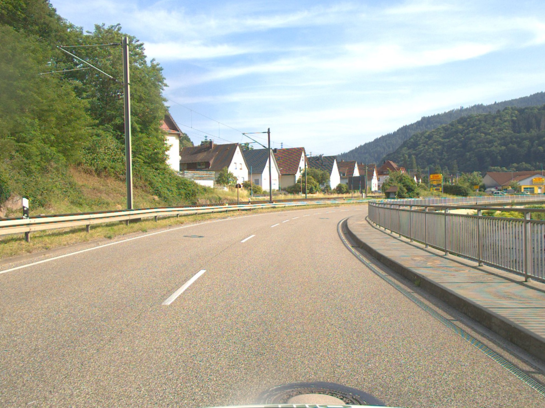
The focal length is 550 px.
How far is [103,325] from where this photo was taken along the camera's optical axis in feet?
21.4

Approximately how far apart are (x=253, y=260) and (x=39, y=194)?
2100cm

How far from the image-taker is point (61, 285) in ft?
30.4

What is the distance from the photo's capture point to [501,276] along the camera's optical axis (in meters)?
9.64

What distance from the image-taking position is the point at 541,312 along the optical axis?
21.9 ft

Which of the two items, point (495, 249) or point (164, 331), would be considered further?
point (495, 249)

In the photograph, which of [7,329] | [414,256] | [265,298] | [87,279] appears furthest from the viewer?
[414,256]

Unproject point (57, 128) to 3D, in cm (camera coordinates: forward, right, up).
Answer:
(3554, -1388, 468)

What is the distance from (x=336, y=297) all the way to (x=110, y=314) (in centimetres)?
351

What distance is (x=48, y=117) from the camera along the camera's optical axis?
33718mm

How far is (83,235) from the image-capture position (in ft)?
57.1

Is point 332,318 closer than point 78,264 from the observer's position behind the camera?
Yes

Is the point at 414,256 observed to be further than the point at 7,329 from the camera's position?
Yes

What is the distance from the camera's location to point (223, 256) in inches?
574

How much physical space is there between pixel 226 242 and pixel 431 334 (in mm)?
12762

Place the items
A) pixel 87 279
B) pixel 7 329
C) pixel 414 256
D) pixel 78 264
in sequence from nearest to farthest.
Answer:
pixel 7 329
pixel 87 279
pixel 78 264
pixel 414 256

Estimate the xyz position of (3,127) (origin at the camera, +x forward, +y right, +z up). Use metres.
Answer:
(29.24, -14.25, 3.87)

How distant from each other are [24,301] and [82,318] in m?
1.60

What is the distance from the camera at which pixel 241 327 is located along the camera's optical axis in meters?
6.54

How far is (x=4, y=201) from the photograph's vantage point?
2624cm

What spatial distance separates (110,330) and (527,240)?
690 cm

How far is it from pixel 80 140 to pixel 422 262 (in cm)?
3026

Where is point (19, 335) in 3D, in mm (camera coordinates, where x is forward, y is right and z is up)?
(5914, -2705, -1340)
